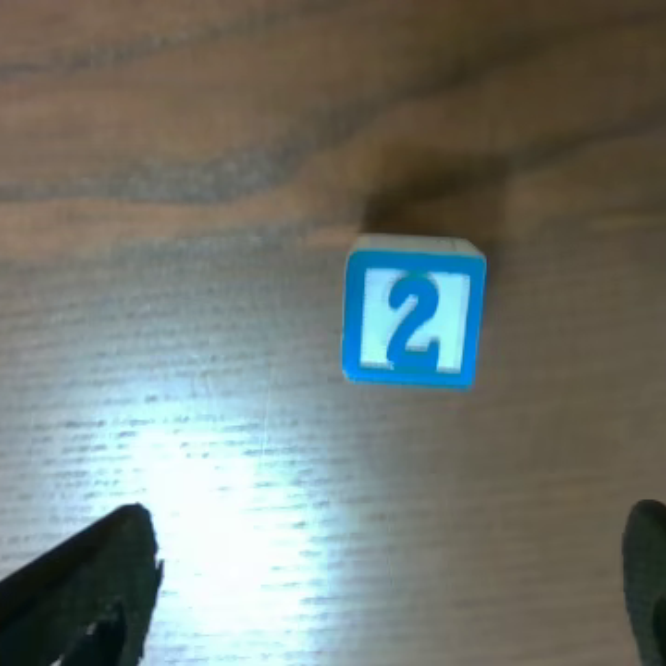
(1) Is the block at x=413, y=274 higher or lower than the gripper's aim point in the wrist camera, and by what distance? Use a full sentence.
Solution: From the hand camera's perspective, the block at x=413, y=274 is offset from the gripper centerline by 29 millimetres up.
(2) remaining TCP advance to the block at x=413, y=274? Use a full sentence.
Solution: Only counting the approach direction, the block at x=413, y=274 is forward of the fingertip plane by 48 millimetres.
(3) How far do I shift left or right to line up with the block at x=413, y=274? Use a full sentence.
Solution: The horizontal offset in the image from the tool tip to the block at x=413, y=274 is 7 millimetres to the right.
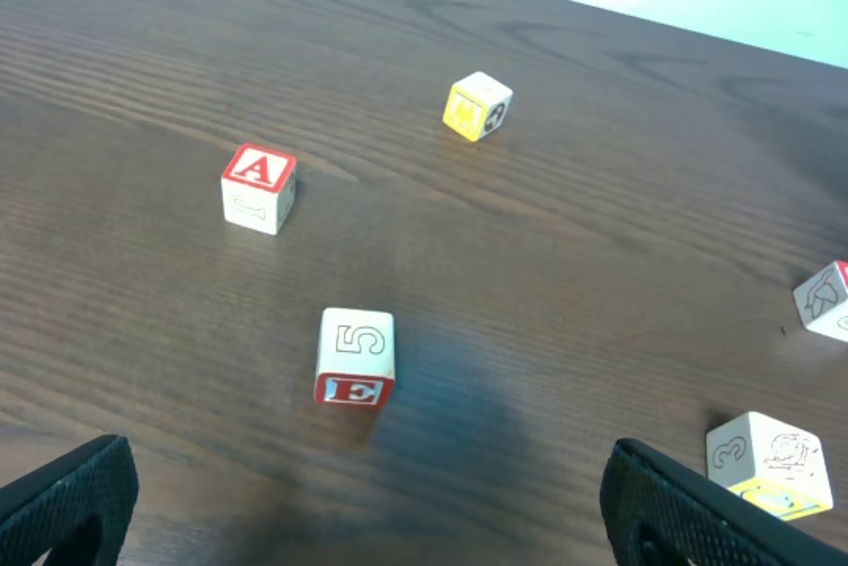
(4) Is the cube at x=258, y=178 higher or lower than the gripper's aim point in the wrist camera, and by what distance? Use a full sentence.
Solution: From the hand camera's perspective, the cube at x=258, y=178 is offset from the gripper centerline by 8 millimetres up.
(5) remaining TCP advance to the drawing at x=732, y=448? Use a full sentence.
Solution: Only counting the approach direction, the drawing at x=732, y=448 is forward of the fingertip plane by 93 millimetres.
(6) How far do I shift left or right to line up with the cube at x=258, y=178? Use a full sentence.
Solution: The horizontal offset in the image from the tool tip to the cube at x=258, y=178 is 52 millimetres to the left.
